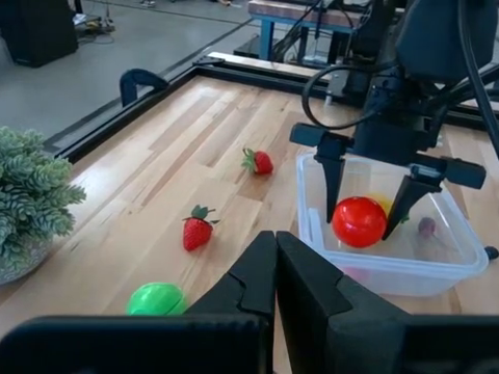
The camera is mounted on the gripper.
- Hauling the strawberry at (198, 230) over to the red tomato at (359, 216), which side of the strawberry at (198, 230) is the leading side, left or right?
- Right.
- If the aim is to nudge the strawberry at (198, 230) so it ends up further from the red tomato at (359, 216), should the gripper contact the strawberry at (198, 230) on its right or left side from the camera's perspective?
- Right.
